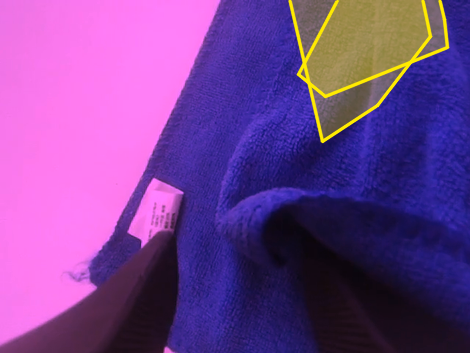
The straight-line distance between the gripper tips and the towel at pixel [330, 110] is six centimetres.
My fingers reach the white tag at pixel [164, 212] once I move three centimetres to the left, zero centimetres up and three centimetres forward.
